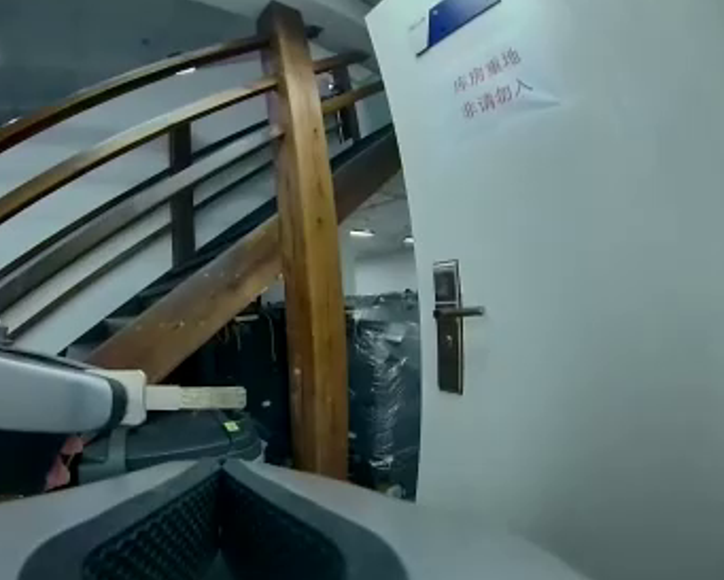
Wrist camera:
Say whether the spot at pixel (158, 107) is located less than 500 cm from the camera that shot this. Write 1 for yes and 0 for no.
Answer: 1
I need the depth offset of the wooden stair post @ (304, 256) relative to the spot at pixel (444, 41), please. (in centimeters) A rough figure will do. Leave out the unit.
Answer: 27
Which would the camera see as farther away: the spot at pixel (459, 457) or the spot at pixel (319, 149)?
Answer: spot at pixel (319, 149)
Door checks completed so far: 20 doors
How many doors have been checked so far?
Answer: So far, 20 doors have been checked.
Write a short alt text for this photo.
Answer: White door beside a wooden staircase
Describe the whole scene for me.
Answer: A white door with a dark metal handle and a paper sign in red Chinese characters stands on the right. To the left is a staircase with wooden posts and rails, with dark items and something wrapped in clear plastic stored behind it. Grey and black parts of the robot or its equipment fill the bottom and left of the view.
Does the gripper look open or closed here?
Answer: It isn't clear from this view whether the gripper is open or closed.
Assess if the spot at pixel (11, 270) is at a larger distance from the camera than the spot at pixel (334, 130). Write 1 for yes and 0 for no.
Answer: 0
